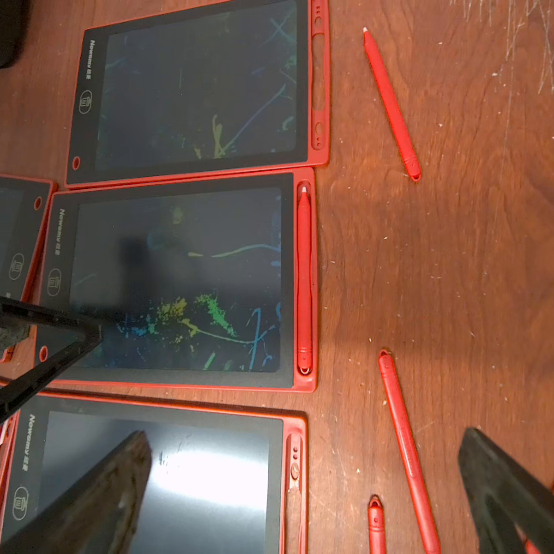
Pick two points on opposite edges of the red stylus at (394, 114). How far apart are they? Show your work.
Actual size ≈ 11.8 cm
Endpoints: (364, 27), (417, 180)
Size in the image = √((417 - 364)² + (180 - 27)²) = 162 px
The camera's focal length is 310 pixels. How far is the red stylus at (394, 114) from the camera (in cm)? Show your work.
Depth = focal length × actual size / size in the image = 310 × 11.8 / 162 = 22.6 cm
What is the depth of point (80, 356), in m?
0.209
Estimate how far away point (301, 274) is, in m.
0.209
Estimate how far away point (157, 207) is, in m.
0.236
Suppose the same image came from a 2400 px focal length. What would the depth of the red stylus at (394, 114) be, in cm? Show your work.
Depth = focal length × actual size / size in the image = 2400 × 11.8 / 162 = 174.8 cm
